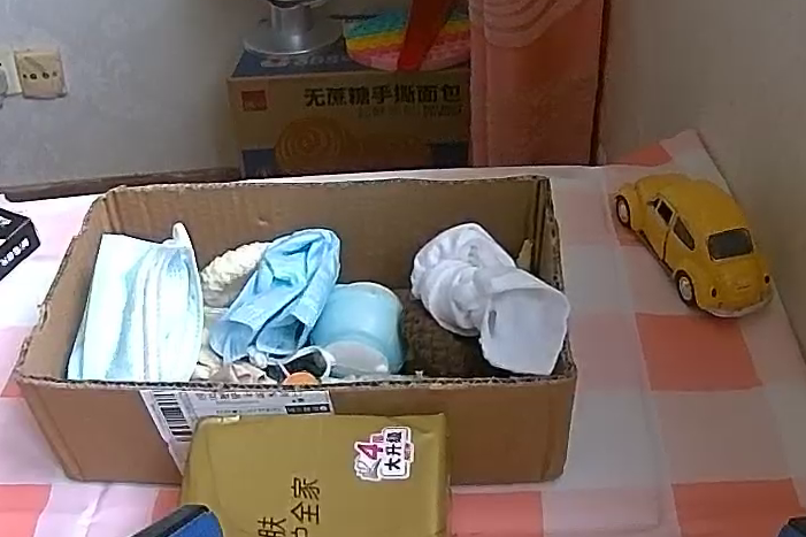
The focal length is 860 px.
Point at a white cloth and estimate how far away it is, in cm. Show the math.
Location: (490, 290)
Endpoints: (464, 337), (522, 266)
Span in the image = √((522 - 464)² + (337 - 266)²) = 92 px
Physical span ≈ 3.9 cm
Depth = focal length × physical span / span in the image = 860 × 3.9 / 92 = 36.5 cm
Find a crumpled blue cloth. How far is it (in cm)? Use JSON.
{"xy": [285, 286], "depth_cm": 37.7}
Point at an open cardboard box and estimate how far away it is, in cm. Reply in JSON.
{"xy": [509, 423], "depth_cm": 33.1}
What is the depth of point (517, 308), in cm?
33.8
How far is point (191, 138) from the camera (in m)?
1.379
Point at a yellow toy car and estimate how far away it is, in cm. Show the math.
Location: (699, 240)
Endpoints: (663, 268), (740, 207)
Span in the image = √((740 - 663)² + (268 - 207)²) = 98 px
Physical span ≈ 5.3 cm
Depth = focal length × physical span / span in the image = 860 × 5.3 / 98 = 46.5 cm
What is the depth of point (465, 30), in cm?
115.1
